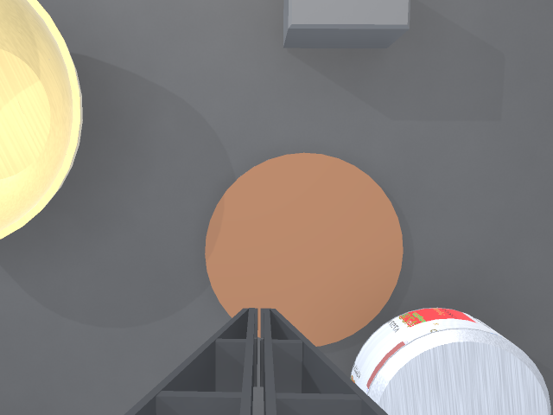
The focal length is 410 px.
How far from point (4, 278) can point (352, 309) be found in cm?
17.9

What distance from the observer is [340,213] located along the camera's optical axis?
8.07 inches

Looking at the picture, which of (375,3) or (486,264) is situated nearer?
(375,3)

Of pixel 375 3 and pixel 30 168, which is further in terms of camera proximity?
pixel 30 168

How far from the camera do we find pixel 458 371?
0.603ft

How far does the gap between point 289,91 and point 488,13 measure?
0.102 meters

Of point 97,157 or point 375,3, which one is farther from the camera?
point 97,157

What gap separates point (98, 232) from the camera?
203mm

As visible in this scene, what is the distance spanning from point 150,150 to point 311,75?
0.287 feet

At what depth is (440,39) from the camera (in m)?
0.203

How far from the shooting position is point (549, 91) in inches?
8.21

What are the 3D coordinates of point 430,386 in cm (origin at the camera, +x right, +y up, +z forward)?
(6.7, -7.8, 18.4)

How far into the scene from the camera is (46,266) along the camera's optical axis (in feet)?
0.668

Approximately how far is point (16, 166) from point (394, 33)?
0.610ft

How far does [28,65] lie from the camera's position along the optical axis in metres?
0.189

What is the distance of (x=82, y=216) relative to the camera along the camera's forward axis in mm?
202

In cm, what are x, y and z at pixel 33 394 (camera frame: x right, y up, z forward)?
(-12.9, -9.9, 21.0)

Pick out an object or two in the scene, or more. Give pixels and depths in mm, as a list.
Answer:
- coaster (306, 245): 206 mm
- can (448, 368): 184 mm
